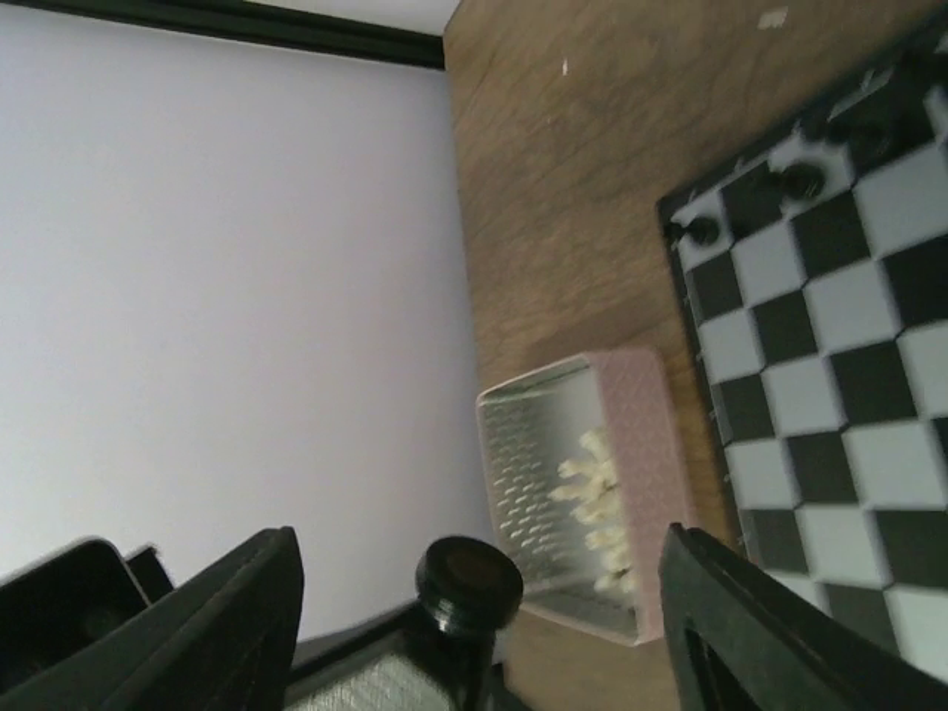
Do we move right or left to line up with the board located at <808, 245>?
right
Tell me how far the end effector's fingertips are from the black pawn located at <702, 230>. Report lengths in centimeters.
25.2 cm
What is the projected distance from the fingertips to the board along the approach direction (centimeters)?
17.7 cm
Report the board's offset above or below the gripper's aim line in the gripper's frame. Report lengths in centimeters.
up: 0.9 cm
